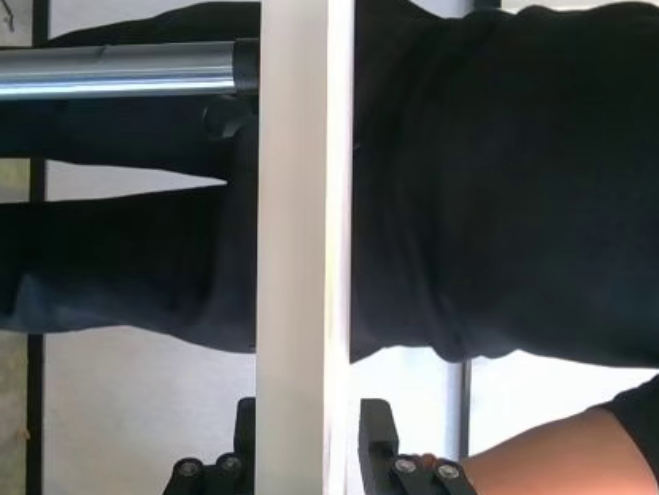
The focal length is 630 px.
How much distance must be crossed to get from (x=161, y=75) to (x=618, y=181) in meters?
0.37

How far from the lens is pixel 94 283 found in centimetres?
67.7

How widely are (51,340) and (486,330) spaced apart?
112.9 cm

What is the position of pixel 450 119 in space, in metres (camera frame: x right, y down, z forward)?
(0.108, -0.115, 0.578)

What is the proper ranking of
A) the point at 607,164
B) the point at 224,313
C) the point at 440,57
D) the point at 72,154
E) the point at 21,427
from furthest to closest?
the point at 21,427
the point at 72,154
the point at 224,313
the point at 440,57
the point at 607,164

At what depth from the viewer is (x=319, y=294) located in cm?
12.8

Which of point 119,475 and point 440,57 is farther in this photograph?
point 119,475

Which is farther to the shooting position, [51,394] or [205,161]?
[51,394]

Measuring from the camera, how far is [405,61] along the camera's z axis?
617mm

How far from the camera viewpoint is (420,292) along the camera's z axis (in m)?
0.61

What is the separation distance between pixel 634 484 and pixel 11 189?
127.3cm

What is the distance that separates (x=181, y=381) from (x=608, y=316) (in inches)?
40.57

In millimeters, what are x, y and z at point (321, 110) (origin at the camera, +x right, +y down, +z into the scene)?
(-2, -28, 129)

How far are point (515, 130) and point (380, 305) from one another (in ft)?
0.68

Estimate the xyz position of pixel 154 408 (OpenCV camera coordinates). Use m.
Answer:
(-0.395, 0.365, 1.383)

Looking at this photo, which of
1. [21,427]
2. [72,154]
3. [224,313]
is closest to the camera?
[224,313]

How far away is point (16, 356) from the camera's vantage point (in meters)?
1.34

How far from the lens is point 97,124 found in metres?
0.70

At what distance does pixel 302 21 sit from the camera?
0.426 feet

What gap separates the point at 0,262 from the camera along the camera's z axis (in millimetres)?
683

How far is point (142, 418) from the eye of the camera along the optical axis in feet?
4.55

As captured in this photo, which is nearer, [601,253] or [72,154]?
[601,253]

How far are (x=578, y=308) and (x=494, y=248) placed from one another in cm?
8.6
